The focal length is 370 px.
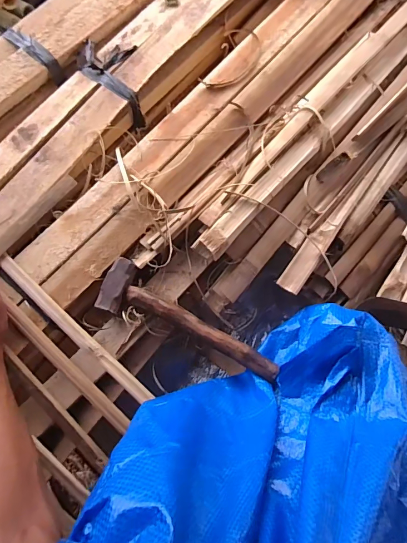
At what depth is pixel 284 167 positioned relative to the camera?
1.768ft

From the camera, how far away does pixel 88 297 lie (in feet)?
1.765

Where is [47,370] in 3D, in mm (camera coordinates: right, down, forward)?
(-235, 149, 552)

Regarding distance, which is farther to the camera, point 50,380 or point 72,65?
point 72,65

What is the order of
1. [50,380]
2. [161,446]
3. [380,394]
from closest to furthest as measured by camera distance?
[161,446] → [380,394] → [50,380]

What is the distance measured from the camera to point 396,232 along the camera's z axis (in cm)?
59.4

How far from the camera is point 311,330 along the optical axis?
0.483m

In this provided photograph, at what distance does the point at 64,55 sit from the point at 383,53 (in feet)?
1.650

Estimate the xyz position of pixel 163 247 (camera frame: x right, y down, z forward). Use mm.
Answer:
(-57, -35, 528)

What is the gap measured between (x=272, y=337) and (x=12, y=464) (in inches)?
13.89

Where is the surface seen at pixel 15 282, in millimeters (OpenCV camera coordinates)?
(-259, 15, 507)

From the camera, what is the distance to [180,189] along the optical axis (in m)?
0.550

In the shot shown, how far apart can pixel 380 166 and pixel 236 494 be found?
506 millimetres

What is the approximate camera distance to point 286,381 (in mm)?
471

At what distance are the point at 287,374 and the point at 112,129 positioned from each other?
0.441 metres

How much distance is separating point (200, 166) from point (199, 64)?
219mm

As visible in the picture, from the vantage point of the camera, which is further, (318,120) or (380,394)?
(318,120)

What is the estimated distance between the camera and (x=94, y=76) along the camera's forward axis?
0.565 metres

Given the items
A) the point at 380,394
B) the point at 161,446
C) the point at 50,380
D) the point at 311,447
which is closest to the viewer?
the point at 161,446

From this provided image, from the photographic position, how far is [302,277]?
1.760 feet

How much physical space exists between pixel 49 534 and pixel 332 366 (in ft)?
1.102

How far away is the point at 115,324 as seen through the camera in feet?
1.751
